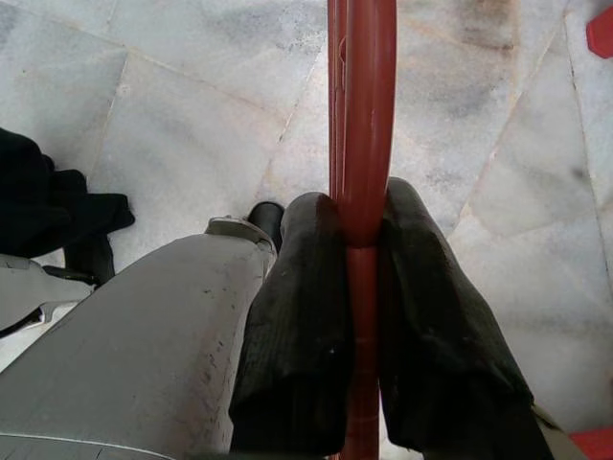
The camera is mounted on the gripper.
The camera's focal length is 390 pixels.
true distance the spot at (163,120) to the spot at (417,218) (mm) = 615
true distance the spot at (532,185) to the spot at (356,63) (mm) = 669
true distance the spot at (471,257) to the spot at (67,264) (mm) = 649
nearer the camera, the spot at (498,339) or the spot at (532,185) = spot at (498,339)
